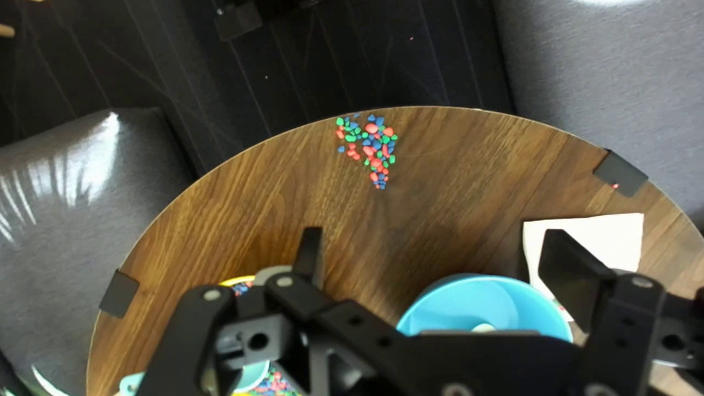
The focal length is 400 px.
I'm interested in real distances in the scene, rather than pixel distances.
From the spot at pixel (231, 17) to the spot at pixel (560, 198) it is 47 inches.
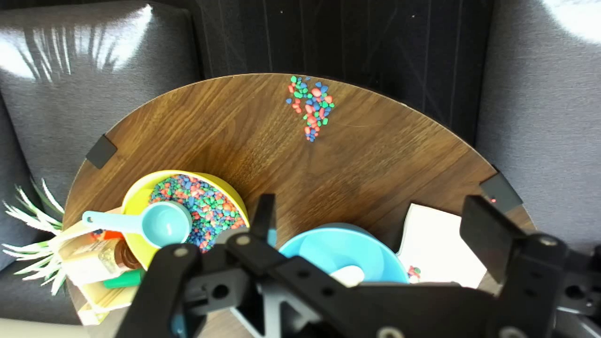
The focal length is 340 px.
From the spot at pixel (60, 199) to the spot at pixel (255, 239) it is 64 inches.
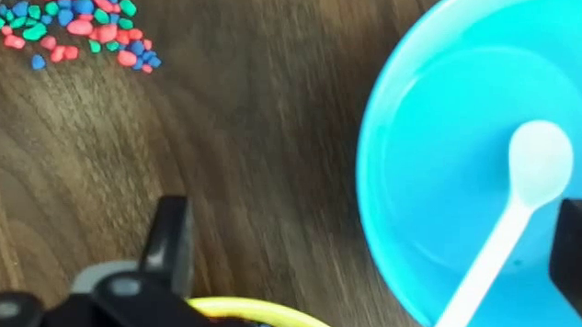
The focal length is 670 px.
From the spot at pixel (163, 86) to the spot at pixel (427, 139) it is 5 inches.
